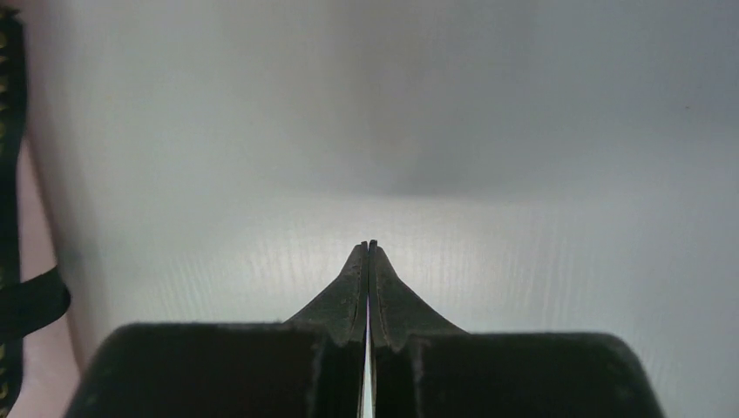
In this wrist-cam shot, is the black ribbon on the left or the right side of the fingers? Reply in plain English.
=> With respect to the fingers, the black ribbon is located on the left.
Looking down the gripper's axis, how far ahead of the tips is the black ribbon? Reply in plain English.
=> In the pointing direction, the distance still to close between the jaws and the black ribbon is 0.3 in.
